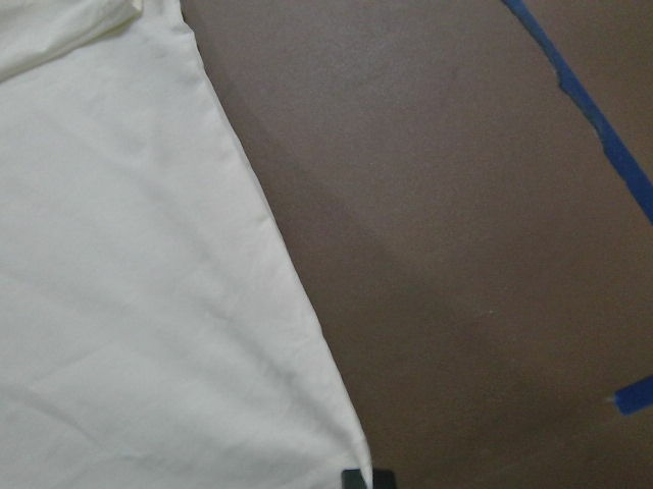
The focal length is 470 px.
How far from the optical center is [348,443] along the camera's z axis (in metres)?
0.184

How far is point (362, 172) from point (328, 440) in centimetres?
13.0

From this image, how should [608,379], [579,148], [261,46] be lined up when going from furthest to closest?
[261,46] > [579,148] > [608,379]

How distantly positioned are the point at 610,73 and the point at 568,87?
0.069ft

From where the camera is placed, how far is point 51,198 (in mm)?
273

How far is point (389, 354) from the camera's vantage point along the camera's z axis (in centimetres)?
22.0

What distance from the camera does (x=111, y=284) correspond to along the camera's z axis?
24.9 centimetres

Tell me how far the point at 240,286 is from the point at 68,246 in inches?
4.24

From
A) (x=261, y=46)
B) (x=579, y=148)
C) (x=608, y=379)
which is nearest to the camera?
(x=608, y=379)

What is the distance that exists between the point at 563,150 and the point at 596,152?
0.015 metres

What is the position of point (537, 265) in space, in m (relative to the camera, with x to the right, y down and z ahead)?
(0.097, 0.010, 0.218)

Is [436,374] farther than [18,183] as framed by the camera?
No

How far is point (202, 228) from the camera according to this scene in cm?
24.7

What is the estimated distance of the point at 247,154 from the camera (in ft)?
0.856

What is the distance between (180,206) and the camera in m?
0.254

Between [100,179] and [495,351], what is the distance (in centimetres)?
22.9

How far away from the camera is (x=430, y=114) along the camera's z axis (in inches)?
9.72

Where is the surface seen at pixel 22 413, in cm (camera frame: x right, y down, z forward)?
(-15.8, 8.8, 24.3)

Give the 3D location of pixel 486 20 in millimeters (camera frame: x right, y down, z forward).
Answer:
(86, -120, 255)

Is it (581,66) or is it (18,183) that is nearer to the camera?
(581,66)

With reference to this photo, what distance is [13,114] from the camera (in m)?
0.296

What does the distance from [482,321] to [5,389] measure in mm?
248
